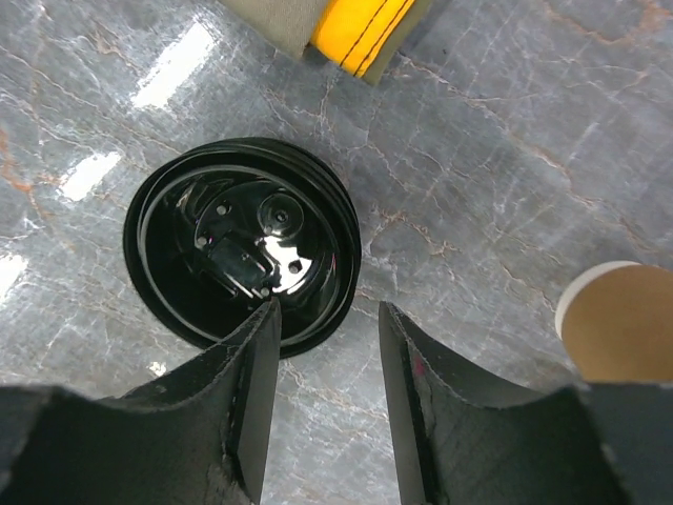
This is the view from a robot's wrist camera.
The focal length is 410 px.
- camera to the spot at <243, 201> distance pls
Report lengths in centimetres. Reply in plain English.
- Looking through the camera, the spot at <243, 201> is about 16.1 centimetres away.
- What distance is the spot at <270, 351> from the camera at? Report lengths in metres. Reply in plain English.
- Along the camera's viewing axis, the spot at <270, 351> is 0.121 metres out.
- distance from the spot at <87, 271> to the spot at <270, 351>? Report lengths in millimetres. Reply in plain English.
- The spot at <87, 271> and the spot at <270, 351> sit about 155 millimetres from each other.
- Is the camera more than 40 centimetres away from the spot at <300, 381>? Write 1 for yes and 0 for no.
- 0
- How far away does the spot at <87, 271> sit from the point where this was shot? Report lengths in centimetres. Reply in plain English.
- Along the camera's viewing axis, the spot at <87, 271> is 22.2 centimetres out.
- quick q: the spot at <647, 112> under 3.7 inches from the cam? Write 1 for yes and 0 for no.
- 0
